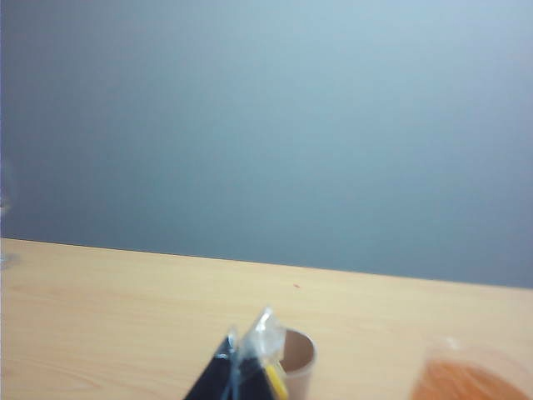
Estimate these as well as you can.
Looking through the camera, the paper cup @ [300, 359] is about 42 centimeters away.
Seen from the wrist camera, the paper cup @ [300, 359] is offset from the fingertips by 4 centimeters to the right.
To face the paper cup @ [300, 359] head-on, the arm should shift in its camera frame down.
